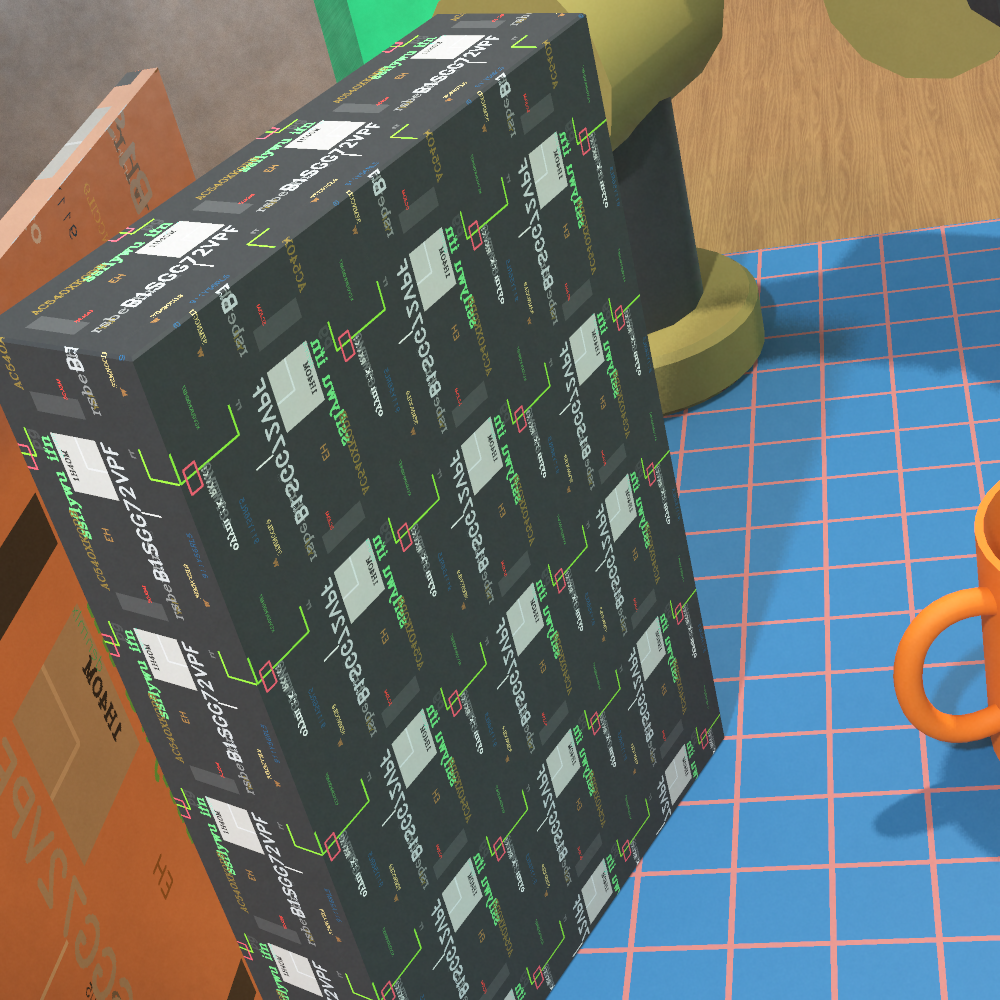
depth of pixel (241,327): 407 millimetres
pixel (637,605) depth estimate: 592 millimetres
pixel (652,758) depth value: 619 millimetres
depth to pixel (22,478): 809 millimetres
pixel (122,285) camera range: 414 millimetres
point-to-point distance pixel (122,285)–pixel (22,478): 420 millimetres
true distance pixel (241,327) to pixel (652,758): 278 millimetres
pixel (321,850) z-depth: 464 millimetres
